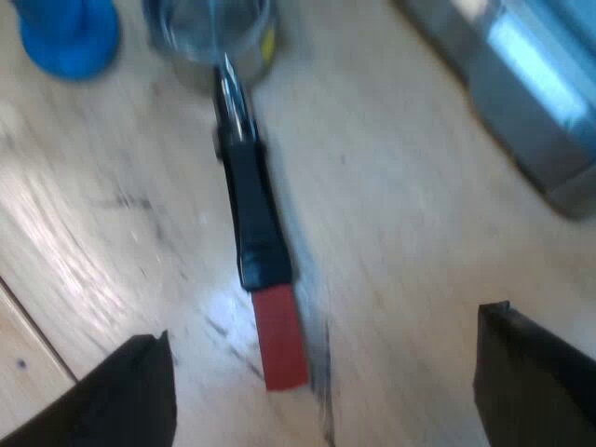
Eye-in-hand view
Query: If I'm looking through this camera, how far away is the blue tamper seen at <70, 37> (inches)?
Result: 11 inches
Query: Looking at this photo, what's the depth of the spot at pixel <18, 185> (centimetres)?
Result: 30 centimetres
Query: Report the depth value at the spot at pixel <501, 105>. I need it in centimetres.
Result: 27 centimetres
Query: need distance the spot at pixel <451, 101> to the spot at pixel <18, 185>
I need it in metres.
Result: 0.23 metres
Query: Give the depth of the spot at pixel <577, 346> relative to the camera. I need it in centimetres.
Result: 29 centimetres
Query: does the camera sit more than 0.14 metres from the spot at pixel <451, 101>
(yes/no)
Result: yes
